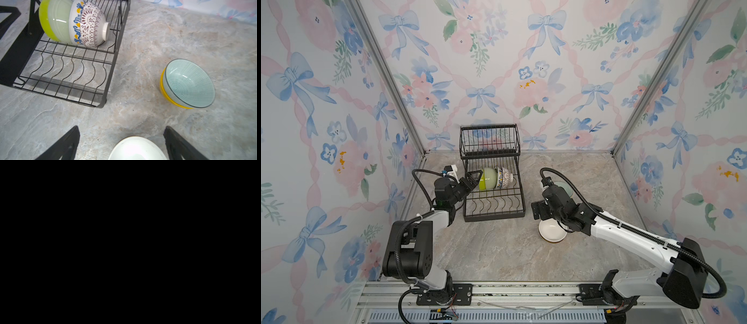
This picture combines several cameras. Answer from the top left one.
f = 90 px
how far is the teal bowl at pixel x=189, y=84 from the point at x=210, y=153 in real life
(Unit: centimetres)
About 17 cm apart.
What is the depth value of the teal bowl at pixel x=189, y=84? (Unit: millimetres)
I'd estimate 246 mm.
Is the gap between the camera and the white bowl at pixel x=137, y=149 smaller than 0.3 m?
Yes.
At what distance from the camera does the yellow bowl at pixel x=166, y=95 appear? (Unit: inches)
Looks like 8 in.
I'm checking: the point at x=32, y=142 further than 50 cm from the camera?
No.
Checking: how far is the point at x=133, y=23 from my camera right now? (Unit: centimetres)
Approximately 36 cm.
